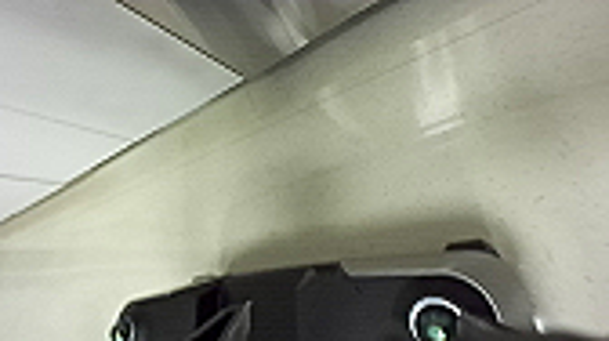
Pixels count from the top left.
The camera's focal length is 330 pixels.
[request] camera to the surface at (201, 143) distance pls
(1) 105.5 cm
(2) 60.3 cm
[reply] 1
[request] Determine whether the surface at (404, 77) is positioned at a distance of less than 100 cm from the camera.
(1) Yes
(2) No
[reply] 1
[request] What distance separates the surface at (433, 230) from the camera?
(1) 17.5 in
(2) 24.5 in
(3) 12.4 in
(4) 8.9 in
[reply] 2
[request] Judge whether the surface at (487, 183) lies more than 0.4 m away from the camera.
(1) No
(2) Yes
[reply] 2
